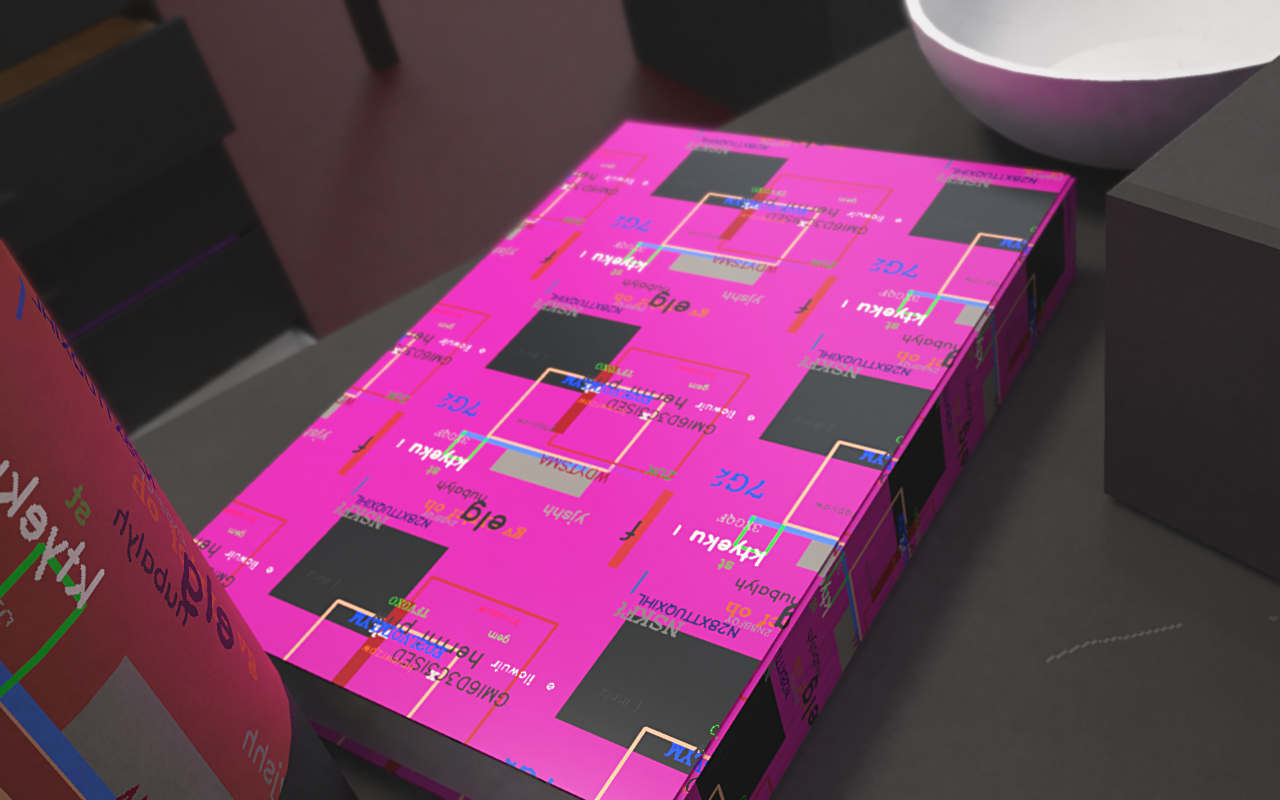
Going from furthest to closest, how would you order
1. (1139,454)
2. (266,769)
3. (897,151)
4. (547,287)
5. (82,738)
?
(897,151)
(547,287)
(1139,454)
(266,769)
(82,738)

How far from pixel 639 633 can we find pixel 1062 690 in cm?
7.4

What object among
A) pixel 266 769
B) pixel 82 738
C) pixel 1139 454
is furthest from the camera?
pixel 1139 454

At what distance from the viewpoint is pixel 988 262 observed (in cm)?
27.7

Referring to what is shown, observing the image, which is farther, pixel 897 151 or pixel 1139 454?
pixel 897 151

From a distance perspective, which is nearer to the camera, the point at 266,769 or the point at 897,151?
the point at 266,769

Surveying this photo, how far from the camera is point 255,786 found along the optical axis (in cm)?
19.1

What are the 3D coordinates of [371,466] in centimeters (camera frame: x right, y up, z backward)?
(-5.5, -1.4, -27.1)

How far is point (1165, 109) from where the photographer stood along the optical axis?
0.956 ft

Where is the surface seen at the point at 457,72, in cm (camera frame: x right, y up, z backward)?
(-34.3, 61.5, -246.9)

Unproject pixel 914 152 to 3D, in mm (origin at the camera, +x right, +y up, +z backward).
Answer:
(76, 69, -366)

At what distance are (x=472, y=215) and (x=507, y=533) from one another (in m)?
1.851

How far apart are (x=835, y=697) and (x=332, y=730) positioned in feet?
0.319

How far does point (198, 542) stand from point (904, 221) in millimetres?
166

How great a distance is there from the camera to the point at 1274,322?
20.1cm

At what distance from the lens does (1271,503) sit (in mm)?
223

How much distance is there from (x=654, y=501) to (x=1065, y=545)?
3.12 inches

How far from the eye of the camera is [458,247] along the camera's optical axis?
6.540ft

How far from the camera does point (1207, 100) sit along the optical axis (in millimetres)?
288

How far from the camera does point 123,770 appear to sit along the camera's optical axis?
6.56 inches

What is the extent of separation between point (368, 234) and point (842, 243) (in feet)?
6.121

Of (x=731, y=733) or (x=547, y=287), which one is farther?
(x=547, y=287)

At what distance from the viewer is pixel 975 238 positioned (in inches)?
11.19
